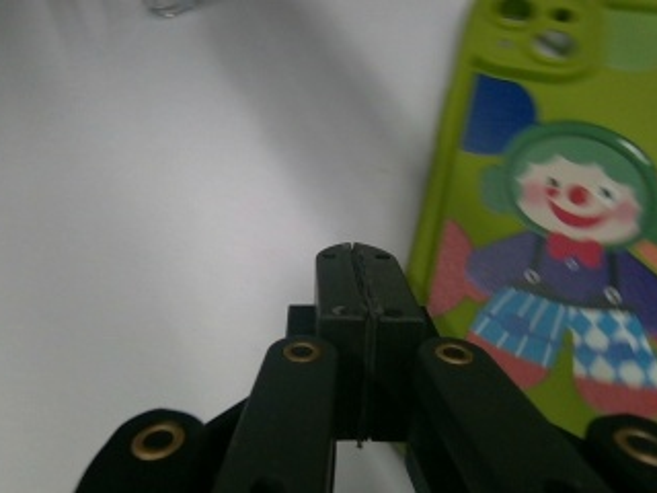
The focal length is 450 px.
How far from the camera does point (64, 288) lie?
12.7 centimetres

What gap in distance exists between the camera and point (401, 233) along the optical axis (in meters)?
0.128

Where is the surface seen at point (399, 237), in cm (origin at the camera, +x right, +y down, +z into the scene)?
(2.0, -0.3, 12.8)

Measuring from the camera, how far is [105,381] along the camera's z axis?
0.116 metres

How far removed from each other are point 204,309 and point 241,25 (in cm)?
10.9

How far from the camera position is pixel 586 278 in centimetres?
10.8

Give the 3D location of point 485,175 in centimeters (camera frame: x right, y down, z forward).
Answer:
(4.2, -1.9, 12.1)

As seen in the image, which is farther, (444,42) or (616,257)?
(444,42)

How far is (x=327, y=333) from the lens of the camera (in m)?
0.074

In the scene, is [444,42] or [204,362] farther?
[444,42]

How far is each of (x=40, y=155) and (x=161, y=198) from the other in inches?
1.97

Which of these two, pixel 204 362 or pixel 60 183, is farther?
pixel 60 183

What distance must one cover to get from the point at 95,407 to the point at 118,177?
7.1 centimetres

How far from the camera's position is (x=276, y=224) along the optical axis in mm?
131

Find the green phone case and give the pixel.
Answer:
(594,206)

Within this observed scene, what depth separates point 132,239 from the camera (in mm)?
132

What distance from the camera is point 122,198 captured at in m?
0.138

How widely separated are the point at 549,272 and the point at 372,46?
9.8 cm
